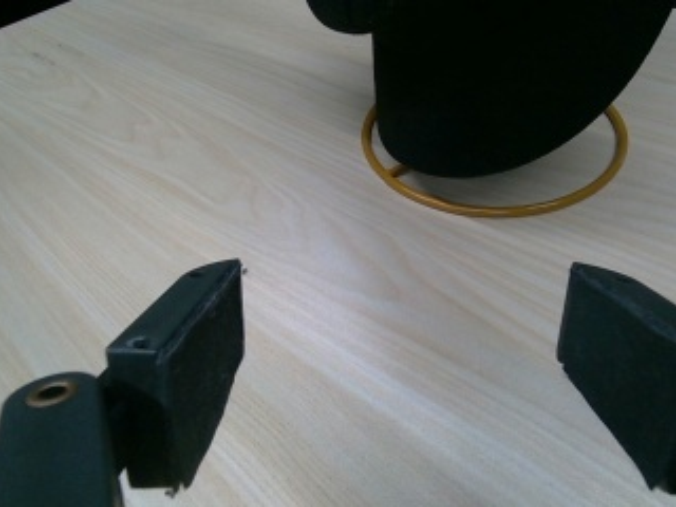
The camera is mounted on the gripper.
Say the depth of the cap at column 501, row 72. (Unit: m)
0.179 m, roughly.
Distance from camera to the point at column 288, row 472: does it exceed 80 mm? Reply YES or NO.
YES.
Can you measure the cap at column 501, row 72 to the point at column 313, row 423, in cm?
Close to 15.7 cm.
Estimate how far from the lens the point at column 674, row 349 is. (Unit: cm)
It's about 6.4 cm away.
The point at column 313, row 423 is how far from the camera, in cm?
18.1 cm from the camera.
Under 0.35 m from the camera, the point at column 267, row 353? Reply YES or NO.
YES.
